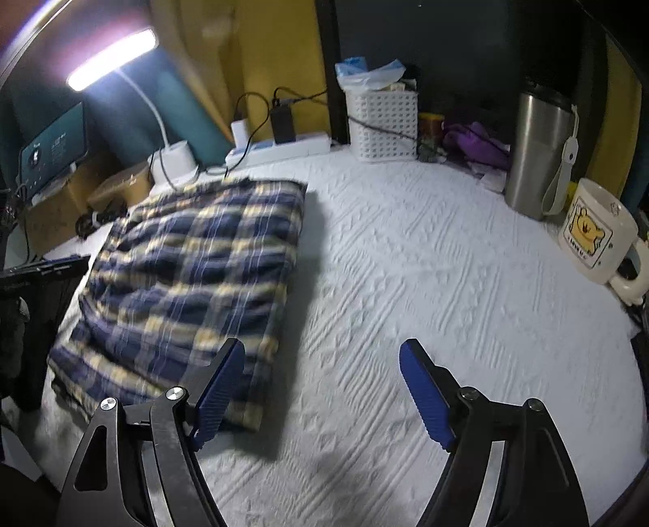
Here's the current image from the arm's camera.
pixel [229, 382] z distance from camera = 0.088 m
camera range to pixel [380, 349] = 0.155 m
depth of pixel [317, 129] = 0.406 m
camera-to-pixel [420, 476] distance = 0.099 m
